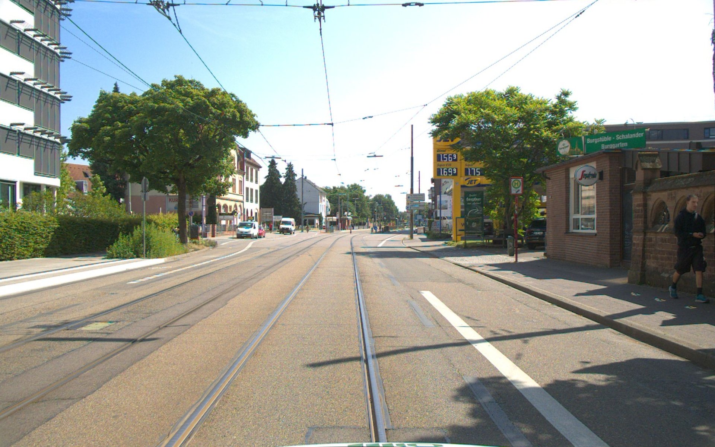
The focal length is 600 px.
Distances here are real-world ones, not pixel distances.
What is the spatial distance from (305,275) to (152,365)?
12.1 meters

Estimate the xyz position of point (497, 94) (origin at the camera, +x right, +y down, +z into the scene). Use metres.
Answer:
(8.14, -7.27, 36.55)

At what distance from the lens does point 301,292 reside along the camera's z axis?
1426 centimetres

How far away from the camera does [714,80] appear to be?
39.7 feet

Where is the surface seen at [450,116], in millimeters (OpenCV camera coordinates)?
(5076, -5808, 35265)

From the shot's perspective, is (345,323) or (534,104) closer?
(345,323)

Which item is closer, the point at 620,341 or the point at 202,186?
the point at 620,341

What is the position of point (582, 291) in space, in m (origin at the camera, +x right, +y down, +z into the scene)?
(4.77, 1.49, 13.08)

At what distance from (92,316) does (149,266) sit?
14.8 m

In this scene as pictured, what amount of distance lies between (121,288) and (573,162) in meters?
14.5

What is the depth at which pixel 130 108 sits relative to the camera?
1317 inches

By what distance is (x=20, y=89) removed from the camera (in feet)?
128

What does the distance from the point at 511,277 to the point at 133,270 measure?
14.3 meters

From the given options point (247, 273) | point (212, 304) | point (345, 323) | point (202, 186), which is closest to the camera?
point (345, 323)

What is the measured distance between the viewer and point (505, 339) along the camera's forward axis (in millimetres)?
8234

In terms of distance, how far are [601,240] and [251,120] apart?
72.7 feet

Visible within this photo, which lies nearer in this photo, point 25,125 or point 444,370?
point 444,370

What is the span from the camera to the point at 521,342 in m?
8.11

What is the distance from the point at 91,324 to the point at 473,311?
6.51 metres

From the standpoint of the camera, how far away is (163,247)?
27.6 metres

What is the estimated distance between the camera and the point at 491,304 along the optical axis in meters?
11.9

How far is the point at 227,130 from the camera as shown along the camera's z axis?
35659 mm

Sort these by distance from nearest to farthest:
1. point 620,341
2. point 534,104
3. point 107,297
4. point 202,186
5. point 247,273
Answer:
point 620,341, point 107,297, point 247,273, point 534,104, point 202,186
